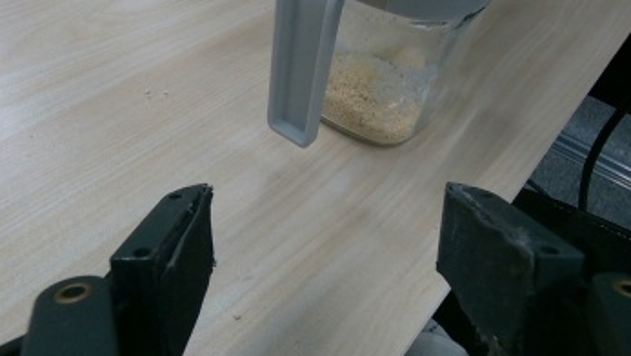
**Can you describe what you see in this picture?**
Your two black gripper fingers are open over a light wood-grain table, with a clear, grey-handled container holding some tan, grainy material in front of them.

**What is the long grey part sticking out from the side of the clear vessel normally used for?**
It is a handle, used for holding and lifting the vessel.

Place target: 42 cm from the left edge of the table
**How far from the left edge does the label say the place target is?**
42 cm

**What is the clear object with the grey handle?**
A clear jug or container

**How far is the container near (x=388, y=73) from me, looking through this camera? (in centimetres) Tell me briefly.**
I'd say 16.4 cm.

